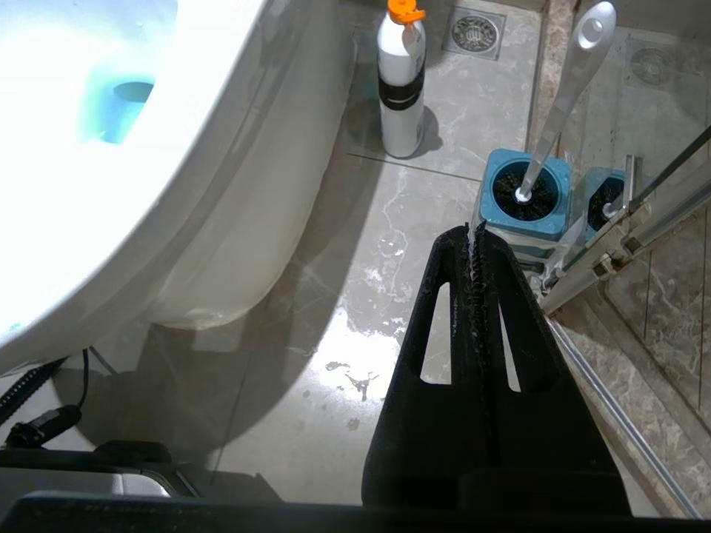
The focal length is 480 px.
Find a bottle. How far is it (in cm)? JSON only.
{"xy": [401, 82], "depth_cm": 58.8}
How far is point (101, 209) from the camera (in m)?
0.290
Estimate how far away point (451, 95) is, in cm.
80.2
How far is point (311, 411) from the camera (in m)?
0.647
